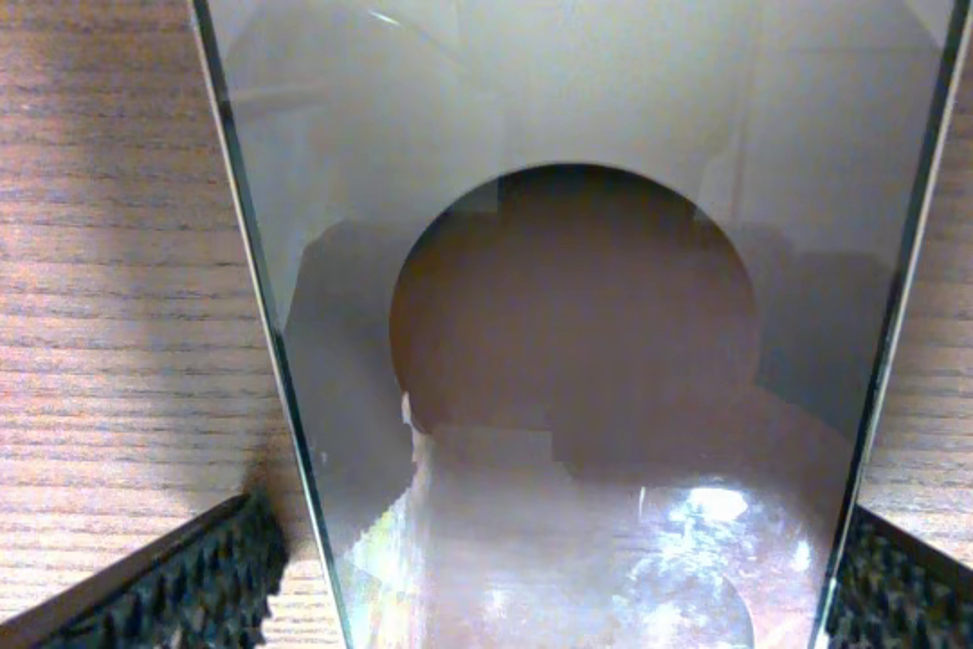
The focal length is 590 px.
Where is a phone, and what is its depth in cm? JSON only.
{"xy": [581, 197], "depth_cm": 6.8}
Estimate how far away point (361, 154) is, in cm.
6.6
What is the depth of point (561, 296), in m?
0.074
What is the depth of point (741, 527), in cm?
8.7
